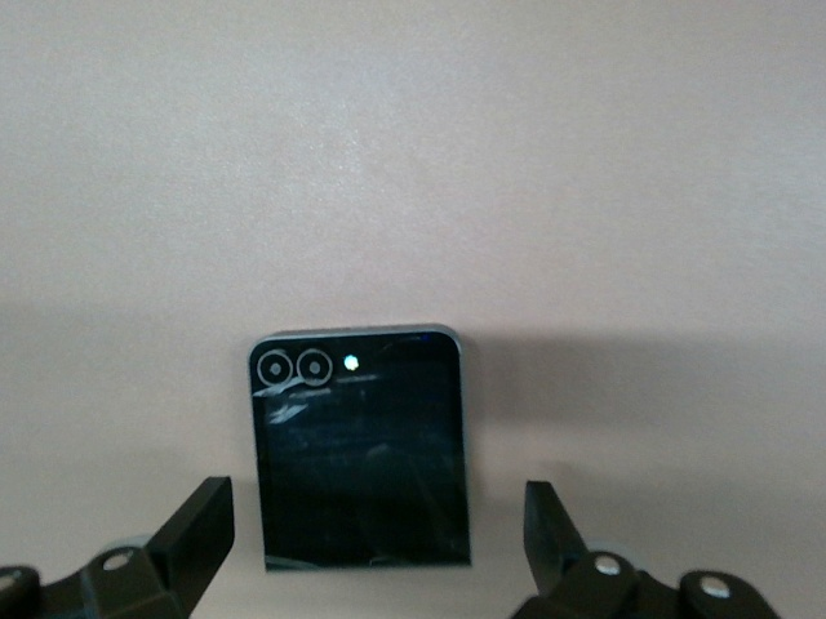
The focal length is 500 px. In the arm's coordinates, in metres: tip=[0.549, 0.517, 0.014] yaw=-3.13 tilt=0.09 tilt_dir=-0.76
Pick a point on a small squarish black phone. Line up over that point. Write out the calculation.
Small squarish black phone: at (359, 445)
Going straight down, the gripper lands at: (385, 484)
Gap right in the picture ≈ -0.008 m
Gap up in the picture ≈ 0.014 m
Picture right, in the arm's axes = (cos(yaw), sin(yaw)) = (cos(-3.13), sin(-3.13)) = (-1.000, -0.012)
Picture up, in the arm's axes = (-sin(yaw), cos(yaw)) = (0.012, -1.000)
Move = gap right × picture right + gap up × picture up = -0.008 × (-1.000, -0.012) + 0.014 × (0.012, -1.000) = (0.008, -0.014) m
New position = tip + move = (0.549, 0.517) + (0.008, -0.014) = (0.557, 0.503) m
Length of the move = √(0.008² + (-0.014)²) = 0.016 m
Already lined up (within 0.02 m)? 0.016 < 0.02, so yes
